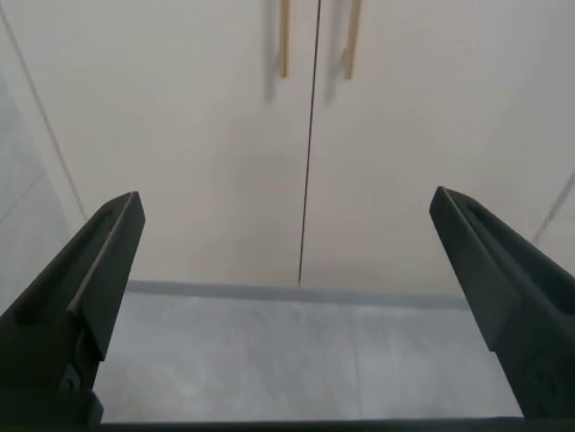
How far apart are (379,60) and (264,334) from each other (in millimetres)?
624

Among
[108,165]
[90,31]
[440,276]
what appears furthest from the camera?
[440,276]

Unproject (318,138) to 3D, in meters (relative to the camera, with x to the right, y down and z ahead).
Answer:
(0.045, -0.120, 0.613)

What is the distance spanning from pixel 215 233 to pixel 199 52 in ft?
1.115

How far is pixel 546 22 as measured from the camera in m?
0.500

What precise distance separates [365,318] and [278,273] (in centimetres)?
25.7

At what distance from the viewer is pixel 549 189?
669mm

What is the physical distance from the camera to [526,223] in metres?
0.719

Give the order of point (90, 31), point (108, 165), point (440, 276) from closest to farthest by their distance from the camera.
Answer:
point (90, 31)
point (108, 165)
point (440, 276)

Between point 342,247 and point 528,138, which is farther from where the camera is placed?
point 342,247

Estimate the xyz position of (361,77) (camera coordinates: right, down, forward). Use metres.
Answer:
(0.098, -0.189, 0.547)

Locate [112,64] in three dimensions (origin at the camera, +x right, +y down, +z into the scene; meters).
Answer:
(-0.245, -0.211, 0.531)

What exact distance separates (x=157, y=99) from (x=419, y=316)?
2.445 ft

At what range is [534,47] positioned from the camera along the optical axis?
0.520 meters

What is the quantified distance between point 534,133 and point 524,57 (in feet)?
0.416

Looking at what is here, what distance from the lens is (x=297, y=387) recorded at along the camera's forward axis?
0.804m

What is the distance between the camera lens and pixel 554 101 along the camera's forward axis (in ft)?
1.867

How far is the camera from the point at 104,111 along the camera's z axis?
1.896 feet

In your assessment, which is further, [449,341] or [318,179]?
[449,341]

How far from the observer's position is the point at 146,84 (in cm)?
55.1

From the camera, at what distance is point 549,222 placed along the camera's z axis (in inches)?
28.27

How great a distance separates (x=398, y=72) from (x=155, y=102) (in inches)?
13.62

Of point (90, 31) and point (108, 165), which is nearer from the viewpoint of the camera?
point (90, 31)
